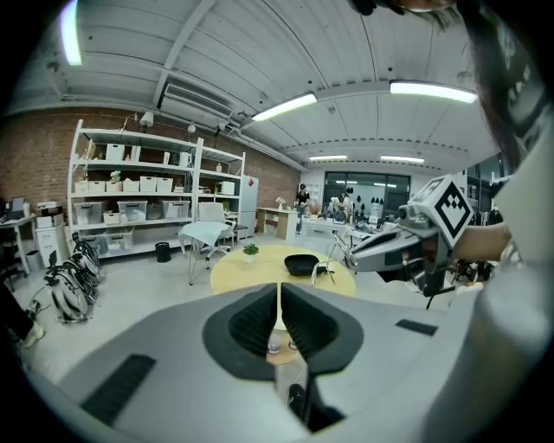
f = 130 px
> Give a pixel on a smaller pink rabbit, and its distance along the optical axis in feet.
I can't find the smaller pink rabbit in this picture.
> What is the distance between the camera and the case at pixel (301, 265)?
1.9 ft
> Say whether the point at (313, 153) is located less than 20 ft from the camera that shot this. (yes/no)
Yes
